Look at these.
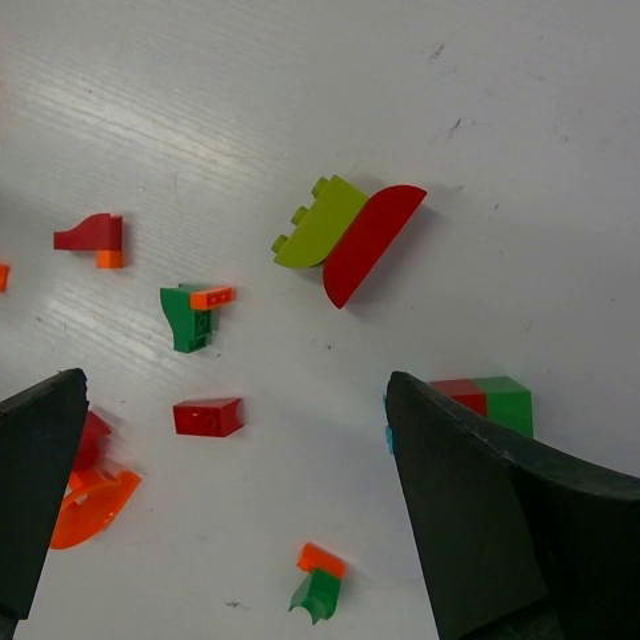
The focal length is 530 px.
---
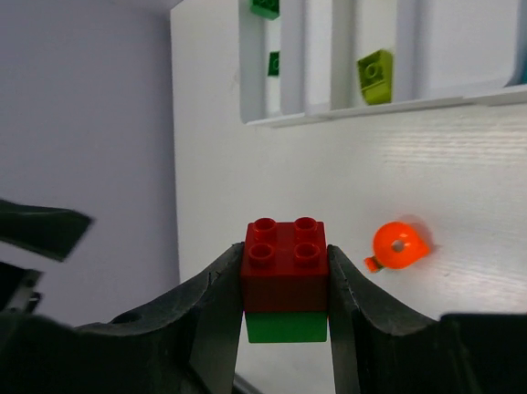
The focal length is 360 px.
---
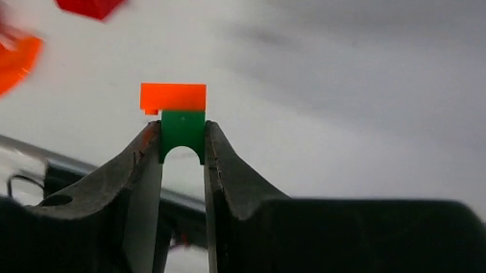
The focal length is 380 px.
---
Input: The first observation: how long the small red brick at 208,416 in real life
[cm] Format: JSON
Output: {"value_cm": 3.7}
